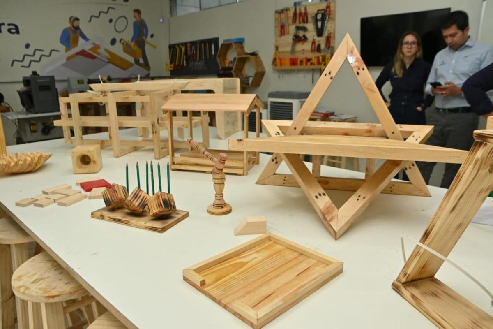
How far apart are the green pencil seen at column 152, row 177 and the wooden box with hole seen at column 86, row 158 in real space, point to point? 2.4ft
depth of the wooden box with hole seen at column 86, row 158 7.8ft
Which one is farther, camera-wise: the red wooden block seen at column 94, row 184 or the point at column 289, row 276? the red wooden block seen at column 94, row 184
For this image, is the green pencil seen at column 152, row 177 less than 2.6ft away from the camera? nope
